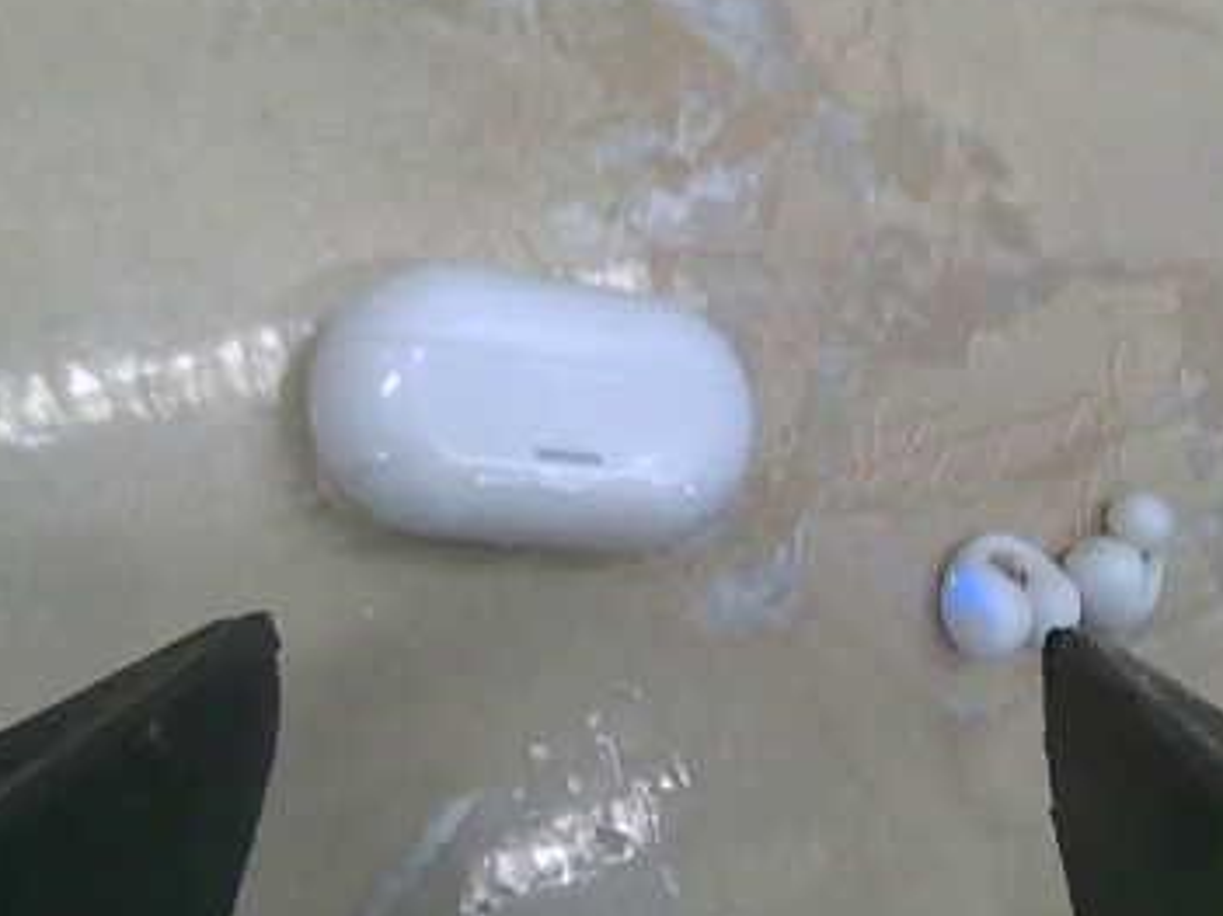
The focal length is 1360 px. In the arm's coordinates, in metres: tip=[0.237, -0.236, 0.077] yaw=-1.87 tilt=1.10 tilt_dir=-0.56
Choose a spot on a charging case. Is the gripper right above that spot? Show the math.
Charging case: pixel (493, 405)
Going straight down, the gripper lands at: (472, 672)
Error right in the picture: about -0.007 m
Error up in the picture: about 0.036 m
Picture right, in the arm's axes = (cos(yaw), sin(yaw)) = (cos(-1.87), sin(-1.87)) = (-0.295, -0.956)
Picture up, in the arm's axes = (-sin(yaw), cos(yaw)) = (0.956, -0.295)
Move = error right * picture right + error up * picture up = -0.007 * (-0.295, -0.956) + 0.036 * (0.956, -0.295) = (0.036, -0.004) m
Goal = tip + move = (0.237, -0.236) + (0.036, -0.004) = (0.273, -0.240) m
Length of the move = sqrt(0.036^2 + (-0.004)^2) = 0.036 m
Lined up (within 0.02 m)? 0.036 >= 0.02, so no
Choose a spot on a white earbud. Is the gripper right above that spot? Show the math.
White earbud: pixel (1005, 590)
Going straight down, the gripper lands at: (472, 672)
Error right in the picture: about 0.092 m
Error up in the picture: about 0.016 m
Picture right, in the arm's axes = (cos(yaw), sin(yaw)) = (cos(-1.87), sin(-1.87)) = (-0.295, -0.956)
Picture up, in the arm's axes = (-sin(yaw), cos(yaw)) = (0.956, -0.295)
Move = error right * picture right + error up * picture up = 0.092 * (-0.295, -0.956) + 0.016 * (0.956, -0.295) = (-0.012, -0.093) m
Goal = tip + move = (0.237, -0.236) + (-0.012, -0.093) = (0.225, -0.329) m
Length of the move = sqrt((-0.012)^2 + (-0.093)^2) = 0.094 m
Lined up (within 0.02 m)? 0.094 >= 0.02, so no
